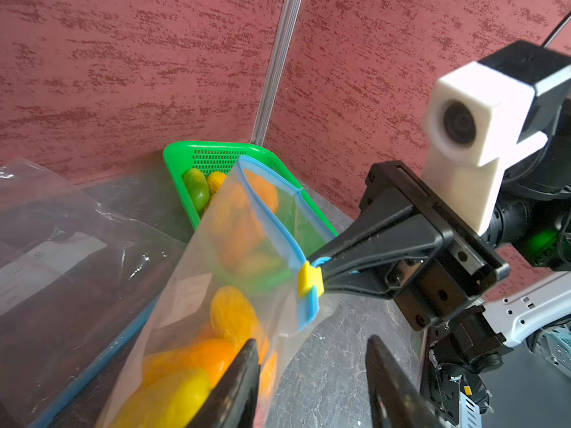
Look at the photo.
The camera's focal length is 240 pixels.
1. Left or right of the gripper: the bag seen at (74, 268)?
left
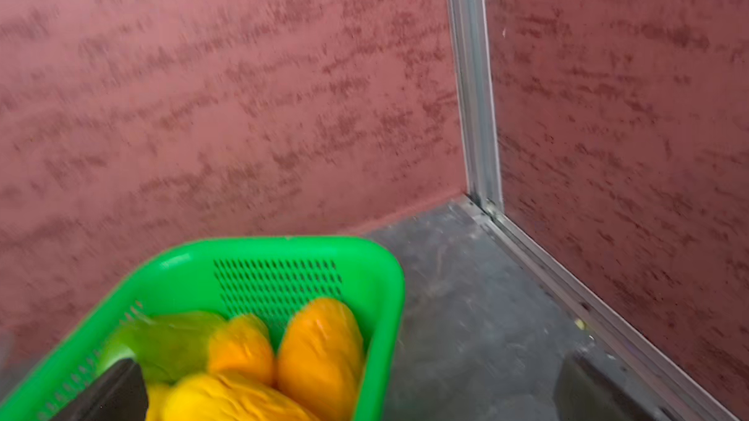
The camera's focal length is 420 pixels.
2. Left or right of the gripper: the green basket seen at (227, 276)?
left
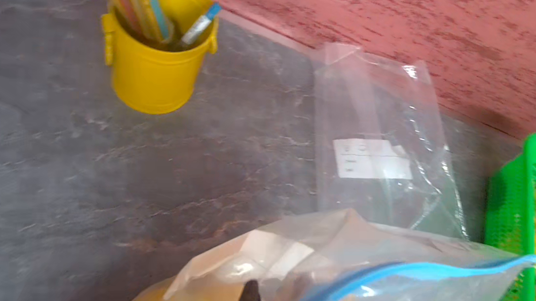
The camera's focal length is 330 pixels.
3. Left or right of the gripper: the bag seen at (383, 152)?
right
